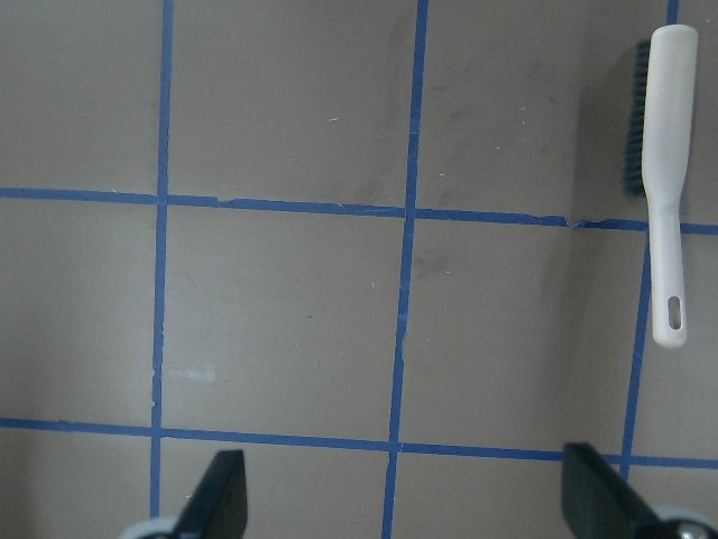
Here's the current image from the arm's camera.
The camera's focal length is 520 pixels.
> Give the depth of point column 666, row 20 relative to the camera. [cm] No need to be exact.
49
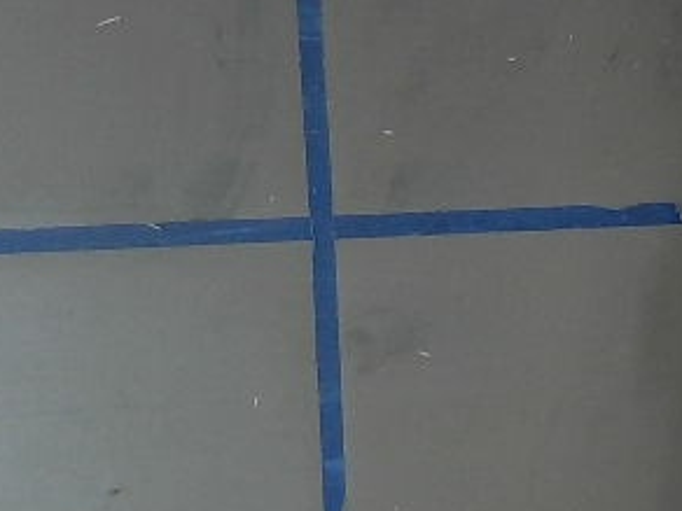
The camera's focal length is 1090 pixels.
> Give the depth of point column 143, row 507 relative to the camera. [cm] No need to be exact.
47
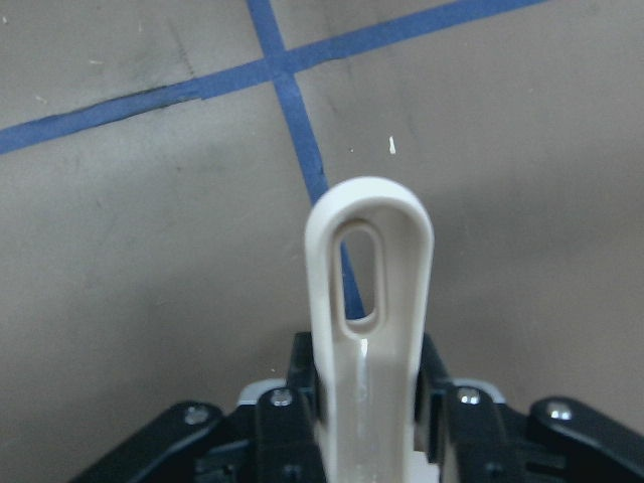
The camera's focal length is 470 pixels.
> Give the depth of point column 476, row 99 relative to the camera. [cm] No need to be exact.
21
